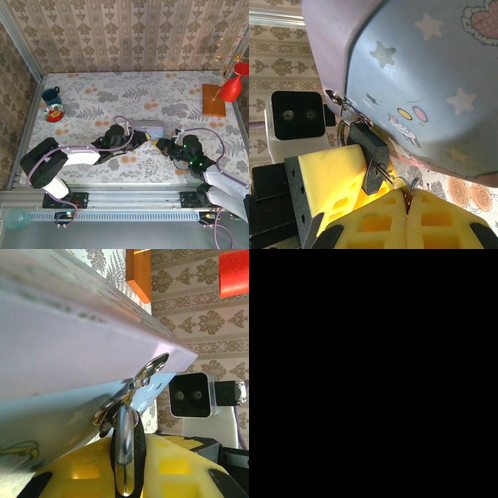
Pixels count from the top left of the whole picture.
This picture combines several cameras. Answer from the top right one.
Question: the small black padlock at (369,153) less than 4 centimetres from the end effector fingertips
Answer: yes

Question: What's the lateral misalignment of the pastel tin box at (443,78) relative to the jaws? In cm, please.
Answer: right 1.0 centimetres

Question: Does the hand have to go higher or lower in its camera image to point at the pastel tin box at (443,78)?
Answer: up

